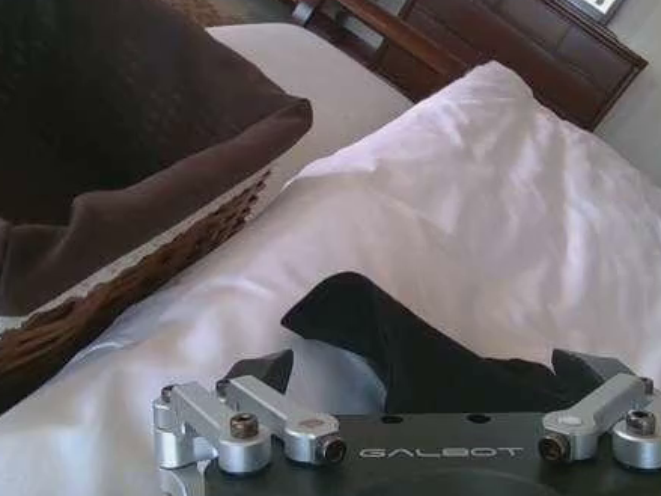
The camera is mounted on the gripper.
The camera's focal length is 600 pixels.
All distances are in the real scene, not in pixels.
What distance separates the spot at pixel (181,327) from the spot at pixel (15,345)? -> Roughly 69mm.
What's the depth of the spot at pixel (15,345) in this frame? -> Roughly 261mm.
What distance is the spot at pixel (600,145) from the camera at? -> Roughly 1366mm.
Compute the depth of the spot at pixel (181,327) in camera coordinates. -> Roughly 257mm.
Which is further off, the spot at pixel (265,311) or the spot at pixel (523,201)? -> The spot at pixel (523,201).
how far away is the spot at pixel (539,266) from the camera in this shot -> Roughly 582mm.
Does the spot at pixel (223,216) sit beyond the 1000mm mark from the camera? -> No.
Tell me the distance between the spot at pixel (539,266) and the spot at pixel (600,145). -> Roughly 937mm.
